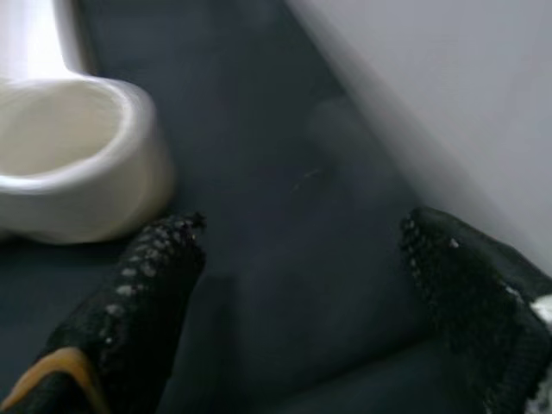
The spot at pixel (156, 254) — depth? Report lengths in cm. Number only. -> 7.4
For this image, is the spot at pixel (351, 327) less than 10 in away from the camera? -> yes
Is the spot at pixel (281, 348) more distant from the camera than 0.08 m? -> yes
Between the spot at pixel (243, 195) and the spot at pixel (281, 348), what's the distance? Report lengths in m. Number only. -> 0.057
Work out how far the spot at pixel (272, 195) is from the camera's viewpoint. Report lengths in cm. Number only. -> 13.2
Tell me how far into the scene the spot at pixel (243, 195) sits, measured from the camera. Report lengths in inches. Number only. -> 5.2
